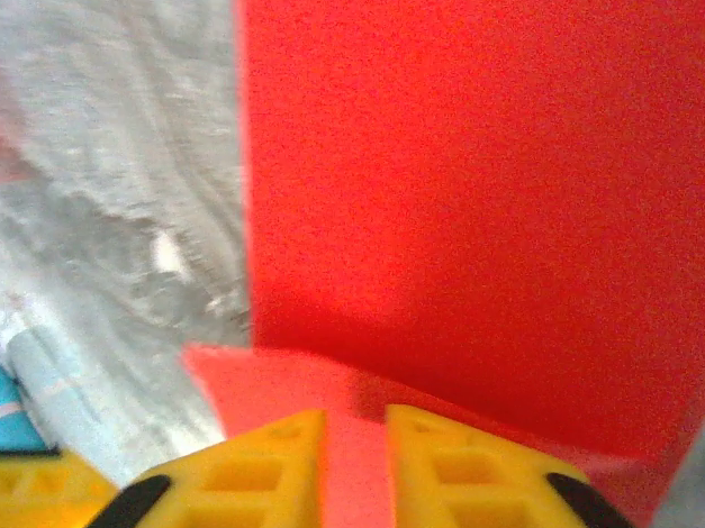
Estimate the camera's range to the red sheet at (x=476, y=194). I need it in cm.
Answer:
about 7.7 cm
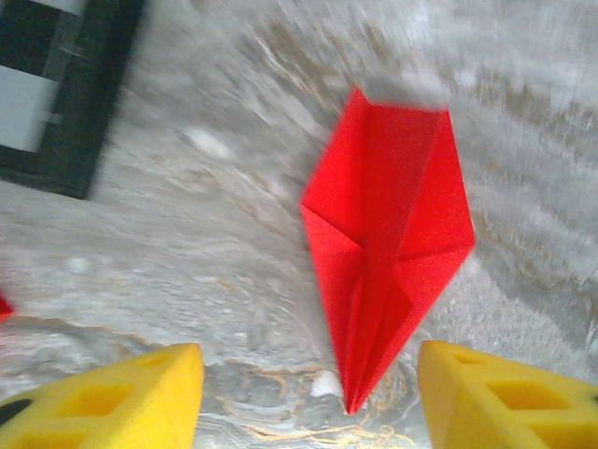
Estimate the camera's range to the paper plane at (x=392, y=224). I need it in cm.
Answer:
about 21.8 cm
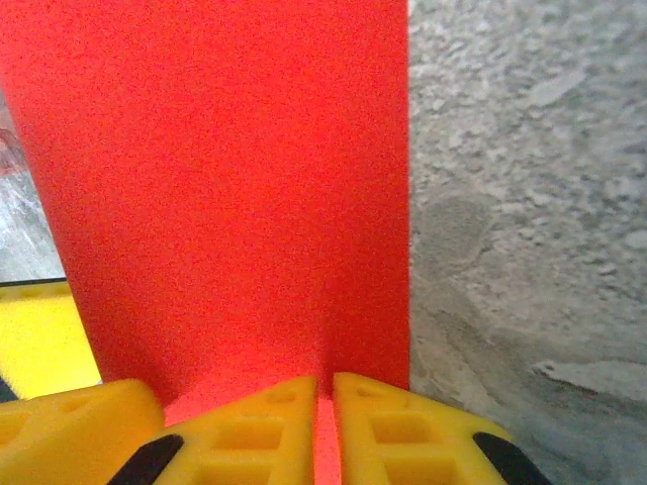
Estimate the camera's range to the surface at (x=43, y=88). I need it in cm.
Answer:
about 8.1 cm
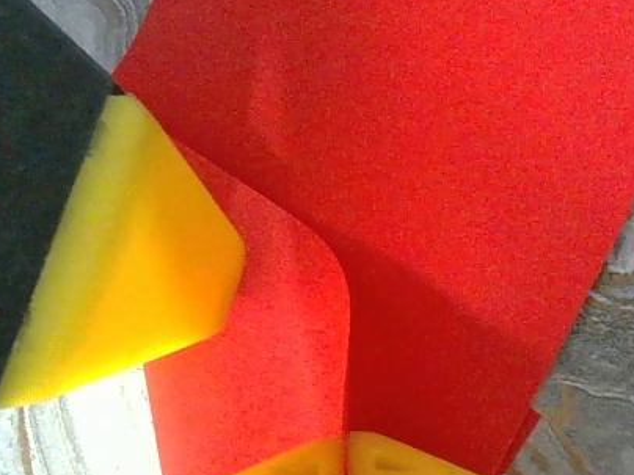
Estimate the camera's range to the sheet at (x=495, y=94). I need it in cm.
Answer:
about 9.2 cm
